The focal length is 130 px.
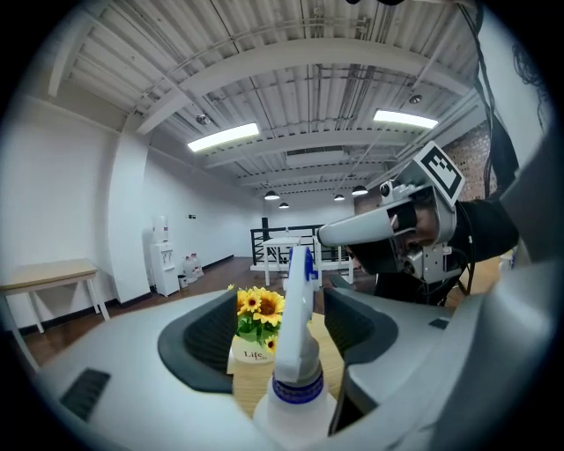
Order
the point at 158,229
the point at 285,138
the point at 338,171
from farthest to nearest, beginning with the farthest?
the point at 338,171 → the point at 285,138 → the point at 158,229

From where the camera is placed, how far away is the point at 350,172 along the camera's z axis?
3.844m

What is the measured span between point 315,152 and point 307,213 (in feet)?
7.134

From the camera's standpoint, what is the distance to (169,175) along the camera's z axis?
209.1cm

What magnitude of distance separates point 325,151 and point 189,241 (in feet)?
12.884

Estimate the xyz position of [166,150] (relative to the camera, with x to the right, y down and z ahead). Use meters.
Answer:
(-2.254, -1.489, 1.910)

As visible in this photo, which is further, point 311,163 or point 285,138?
point 311,163

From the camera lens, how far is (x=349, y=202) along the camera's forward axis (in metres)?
4.561

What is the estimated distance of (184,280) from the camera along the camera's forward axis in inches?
79.90

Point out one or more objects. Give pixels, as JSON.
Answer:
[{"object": "blue nozzle", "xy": [298, 263]}]

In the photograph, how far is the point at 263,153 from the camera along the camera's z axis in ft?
9.092

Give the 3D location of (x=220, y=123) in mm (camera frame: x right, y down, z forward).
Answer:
(-1137, -1902, 1983)

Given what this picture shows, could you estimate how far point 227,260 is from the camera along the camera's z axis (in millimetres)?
3957

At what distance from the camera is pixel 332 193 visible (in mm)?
4629

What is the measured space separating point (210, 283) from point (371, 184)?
568.3 cm

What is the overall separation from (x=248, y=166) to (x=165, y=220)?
2.846 meters

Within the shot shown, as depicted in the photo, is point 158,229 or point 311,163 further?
point 311,163

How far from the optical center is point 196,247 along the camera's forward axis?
2791 mm
